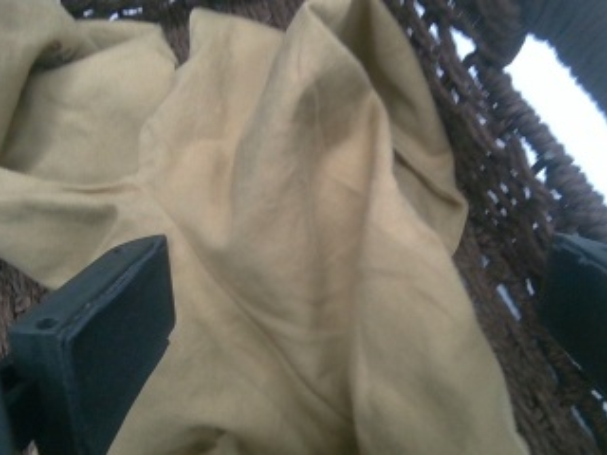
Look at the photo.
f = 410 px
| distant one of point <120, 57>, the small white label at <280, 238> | Small white label not visible |
